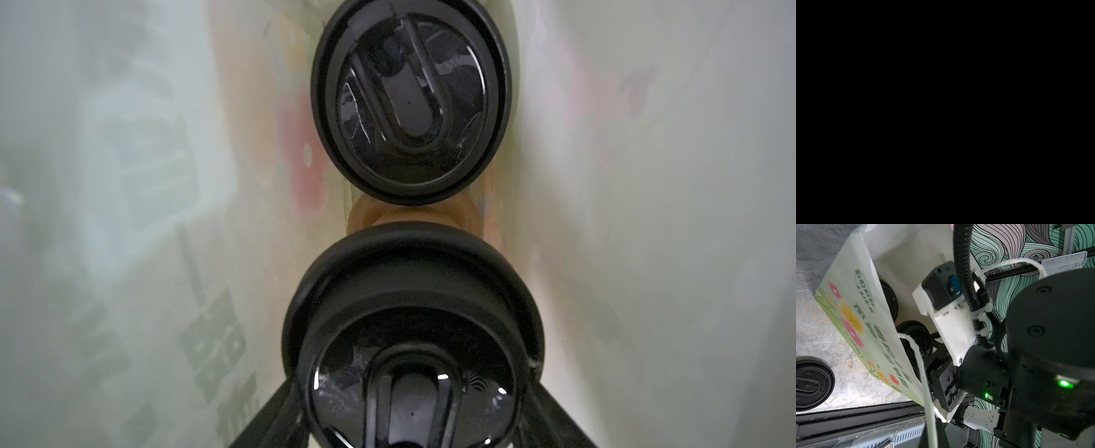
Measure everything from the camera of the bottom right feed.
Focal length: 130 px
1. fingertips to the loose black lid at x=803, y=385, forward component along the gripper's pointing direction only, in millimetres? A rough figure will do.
131 millimetres
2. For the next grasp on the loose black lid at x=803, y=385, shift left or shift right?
left
